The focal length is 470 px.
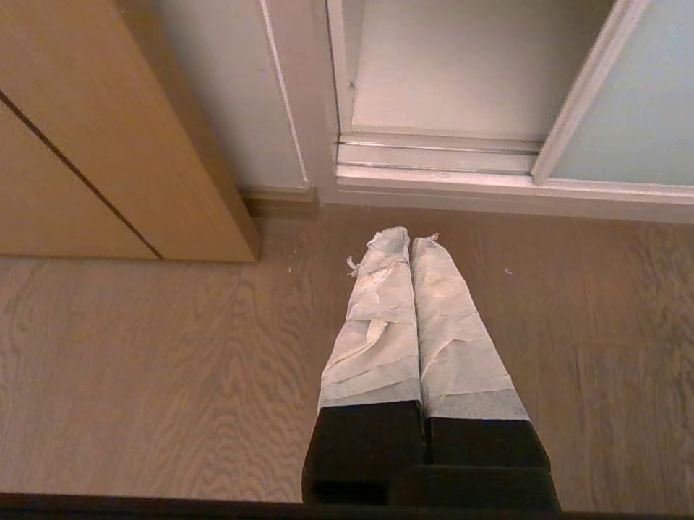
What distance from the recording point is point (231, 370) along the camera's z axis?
2.353 ft

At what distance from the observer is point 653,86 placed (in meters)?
0.548

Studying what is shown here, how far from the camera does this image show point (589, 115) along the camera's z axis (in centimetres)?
60.3

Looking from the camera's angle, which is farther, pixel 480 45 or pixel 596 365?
pixel 480 45

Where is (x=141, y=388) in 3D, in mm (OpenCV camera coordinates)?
(-311, 196, 714)

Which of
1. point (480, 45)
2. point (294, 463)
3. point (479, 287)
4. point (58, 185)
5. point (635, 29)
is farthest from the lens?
point (480, 45)

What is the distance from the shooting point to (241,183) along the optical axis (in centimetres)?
76.1

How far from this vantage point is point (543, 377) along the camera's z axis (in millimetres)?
688

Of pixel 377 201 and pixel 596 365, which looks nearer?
pixel 596 365

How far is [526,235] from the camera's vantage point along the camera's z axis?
0.787 metres

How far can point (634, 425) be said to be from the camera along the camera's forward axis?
2.140 feet

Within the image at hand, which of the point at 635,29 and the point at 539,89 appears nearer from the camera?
the point at 635,29

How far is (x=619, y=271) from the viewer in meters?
0.752

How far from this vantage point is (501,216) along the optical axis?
80.5 centimetres

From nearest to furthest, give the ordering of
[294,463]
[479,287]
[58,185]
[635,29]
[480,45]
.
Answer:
1. [635,29]
2. [58,185]
3. [294,463]
4. [479,287]
5. [480,45]

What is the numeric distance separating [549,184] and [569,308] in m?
0.201

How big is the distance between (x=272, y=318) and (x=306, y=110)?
32.4cm

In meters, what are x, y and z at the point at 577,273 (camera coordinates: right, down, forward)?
(0.379, 0.022, 0.755)

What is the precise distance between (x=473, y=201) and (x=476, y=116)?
0.483ft

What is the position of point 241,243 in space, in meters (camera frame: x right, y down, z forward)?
(-0.157, -0.025, 0.702)

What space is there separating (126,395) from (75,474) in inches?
4.85

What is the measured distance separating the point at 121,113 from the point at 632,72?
1.820ft

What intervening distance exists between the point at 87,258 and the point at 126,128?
43.0 centimetres
